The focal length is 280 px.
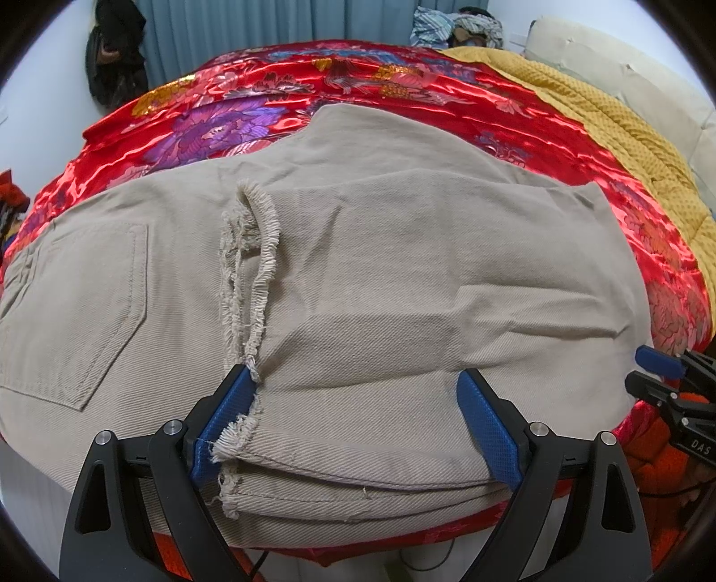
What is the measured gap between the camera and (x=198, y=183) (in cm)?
15.3

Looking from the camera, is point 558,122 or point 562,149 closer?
point 562,149

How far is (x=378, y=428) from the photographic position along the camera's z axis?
0.096 metres

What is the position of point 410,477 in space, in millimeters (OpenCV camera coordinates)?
(20, 64, 80)

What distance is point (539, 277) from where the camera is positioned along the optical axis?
5.08 inches

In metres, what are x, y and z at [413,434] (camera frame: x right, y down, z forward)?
(0.023, 0.053, 0.095)

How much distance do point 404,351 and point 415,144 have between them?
0.499 feet

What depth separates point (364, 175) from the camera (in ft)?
0.527

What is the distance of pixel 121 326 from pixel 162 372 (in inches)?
1.59

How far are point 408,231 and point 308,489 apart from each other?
12.2 cm

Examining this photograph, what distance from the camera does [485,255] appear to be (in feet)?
0.425

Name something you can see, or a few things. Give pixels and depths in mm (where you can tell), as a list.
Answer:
- frayed hems (254, 250): 126 mm
- yellow knit blanket (627, 134)
- red satin bedspread (358, 85): 348 mm
- back pocket (75, 313)

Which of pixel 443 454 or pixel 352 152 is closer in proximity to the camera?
pixel 443 454

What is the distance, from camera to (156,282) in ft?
0.397

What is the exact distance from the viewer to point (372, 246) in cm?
13.0

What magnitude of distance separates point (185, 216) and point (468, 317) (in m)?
0.172

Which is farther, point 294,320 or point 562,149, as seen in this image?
point 562,149

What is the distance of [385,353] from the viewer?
109 millimetres
